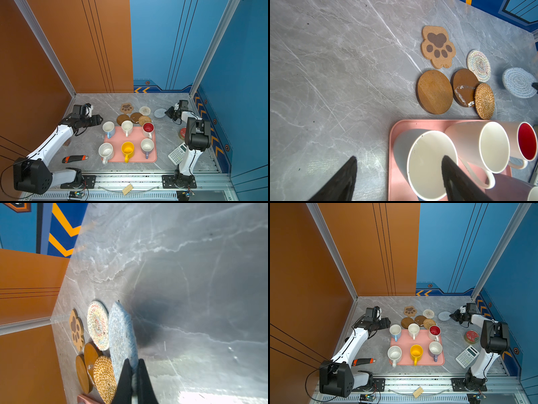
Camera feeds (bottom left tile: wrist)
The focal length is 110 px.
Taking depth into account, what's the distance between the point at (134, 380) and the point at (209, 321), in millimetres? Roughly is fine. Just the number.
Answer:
80
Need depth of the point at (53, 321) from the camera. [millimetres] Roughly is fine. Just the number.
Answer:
692
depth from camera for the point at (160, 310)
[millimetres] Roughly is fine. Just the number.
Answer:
138
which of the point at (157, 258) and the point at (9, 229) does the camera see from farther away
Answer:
point at (9, 229)
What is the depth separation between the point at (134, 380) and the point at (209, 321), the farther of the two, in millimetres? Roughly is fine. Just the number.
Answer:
25
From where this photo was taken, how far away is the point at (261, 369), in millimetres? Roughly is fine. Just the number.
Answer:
82
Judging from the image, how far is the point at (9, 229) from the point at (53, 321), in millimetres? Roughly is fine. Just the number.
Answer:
542
